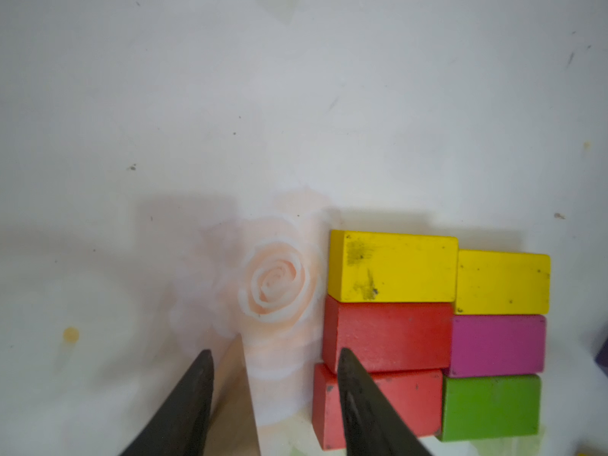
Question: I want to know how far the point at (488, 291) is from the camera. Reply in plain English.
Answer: The point at (488, 291) is at a depth of 141 millimetres.

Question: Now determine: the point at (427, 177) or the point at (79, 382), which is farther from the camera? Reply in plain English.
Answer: Comparing the point at (79, 382) and the point at (427, 177), the more distant object is the point at (427, 177).

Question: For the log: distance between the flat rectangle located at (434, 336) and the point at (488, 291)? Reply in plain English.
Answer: The flat rectangle located at (434, 336) and the point at (488, 291) sit about 37 millimetres from each other.

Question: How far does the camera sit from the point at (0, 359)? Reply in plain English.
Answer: The distance between the camera and the point at (0, 359) comes out to 90 millimetres.

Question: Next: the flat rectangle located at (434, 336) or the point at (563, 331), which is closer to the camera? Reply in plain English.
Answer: Measured from the camera, the closer of the flat rectangle located at (434, 336) and the point at (563, 331) is the flat rectangle located at (434, 336).

